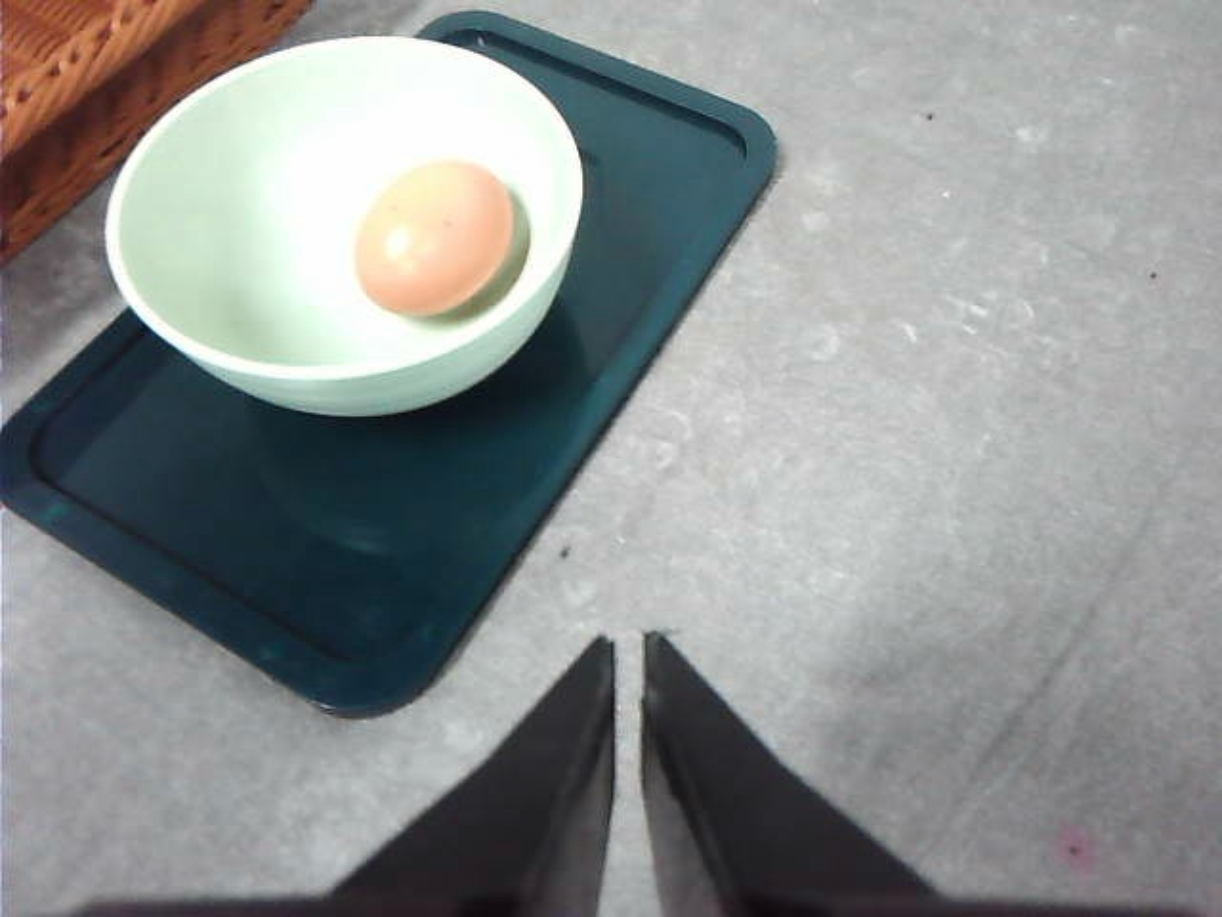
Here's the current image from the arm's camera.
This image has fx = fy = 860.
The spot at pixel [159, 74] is 2.6 centimeters above the work surface.
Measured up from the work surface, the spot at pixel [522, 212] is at 3.6 centimeters.
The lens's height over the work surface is 24.4 centimeters.
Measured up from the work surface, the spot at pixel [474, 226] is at 4.3 centimeters.
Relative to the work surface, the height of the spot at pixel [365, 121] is 4.1 centimeters.
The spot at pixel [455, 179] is 4.4 centimeters above the work surface.
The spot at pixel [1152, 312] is 0.0 centimeters above the work surface.
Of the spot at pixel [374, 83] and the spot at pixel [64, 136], the spot at pixel [64, 136] is lower.
